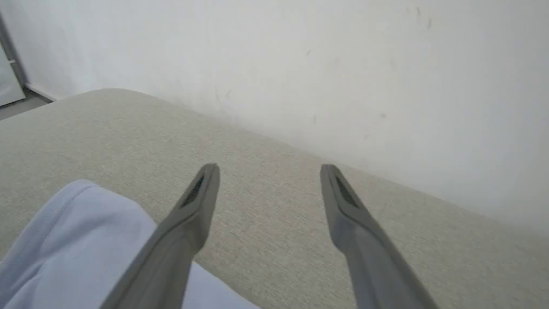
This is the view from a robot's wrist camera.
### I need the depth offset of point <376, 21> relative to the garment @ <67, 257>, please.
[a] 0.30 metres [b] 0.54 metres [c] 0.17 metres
[c]

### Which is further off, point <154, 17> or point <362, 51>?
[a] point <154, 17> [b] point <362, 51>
[a]

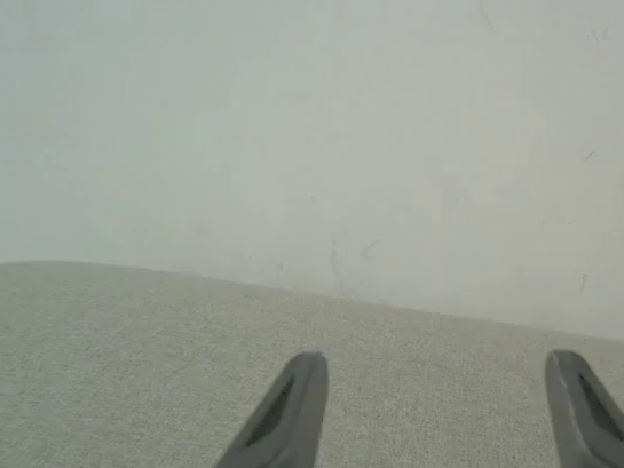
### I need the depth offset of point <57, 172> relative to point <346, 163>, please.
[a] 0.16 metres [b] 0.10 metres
[b]

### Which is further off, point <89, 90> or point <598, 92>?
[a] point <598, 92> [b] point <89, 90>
[b]

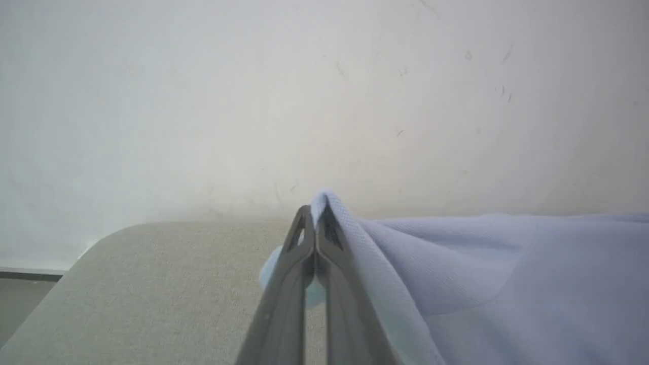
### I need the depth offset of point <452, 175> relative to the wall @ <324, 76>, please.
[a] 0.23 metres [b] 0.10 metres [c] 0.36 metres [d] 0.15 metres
[b]

